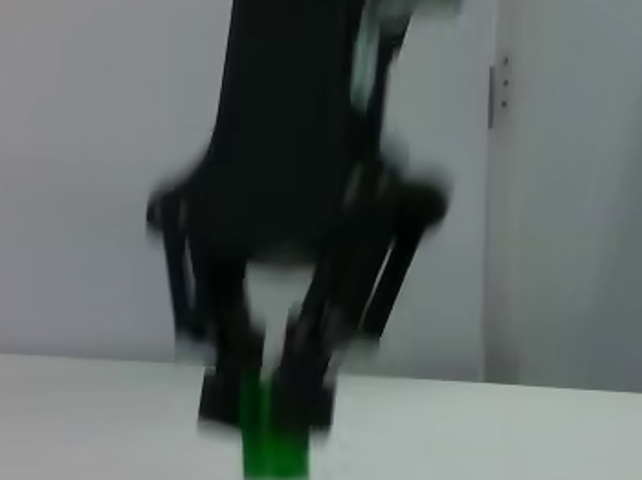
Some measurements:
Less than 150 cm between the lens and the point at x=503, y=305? yep
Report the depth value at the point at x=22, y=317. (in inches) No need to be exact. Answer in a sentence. In this image, the depth of the point at x=22, y=317 is roughly 32 in.
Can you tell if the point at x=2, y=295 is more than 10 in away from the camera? yep
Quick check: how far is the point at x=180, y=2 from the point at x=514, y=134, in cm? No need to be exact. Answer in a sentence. Measured in 3D, the distance from the point at x=180, y=2 to the point at x=514, y=134 is 24 cm.
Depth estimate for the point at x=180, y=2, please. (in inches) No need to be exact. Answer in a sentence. The z-distance from the camera to the point at x=180, y=2 is 30 in.
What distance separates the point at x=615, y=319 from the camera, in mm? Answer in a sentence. Measured from the camera, the point at x=615, y=319 is 795 mm away.
